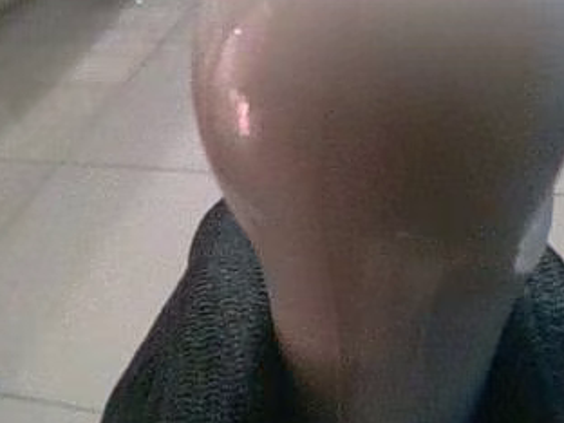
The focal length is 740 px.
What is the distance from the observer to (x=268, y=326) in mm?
68

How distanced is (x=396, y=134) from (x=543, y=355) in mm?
25

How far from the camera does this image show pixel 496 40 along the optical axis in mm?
60

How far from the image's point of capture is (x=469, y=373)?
0.062 meters

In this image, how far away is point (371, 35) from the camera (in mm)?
60

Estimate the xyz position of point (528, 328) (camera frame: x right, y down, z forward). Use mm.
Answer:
(23, 11, 69)

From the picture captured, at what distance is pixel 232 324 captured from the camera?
0.223 ft

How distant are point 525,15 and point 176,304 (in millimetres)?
44

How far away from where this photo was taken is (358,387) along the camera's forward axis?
62 mm

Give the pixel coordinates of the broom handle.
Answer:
(411, 188)

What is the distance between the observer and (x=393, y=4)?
0.059m

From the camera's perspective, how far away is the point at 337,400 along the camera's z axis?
0.064 m

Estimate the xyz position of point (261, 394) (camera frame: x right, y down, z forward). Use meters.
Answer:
(-0.002, 0.016, 0.066)
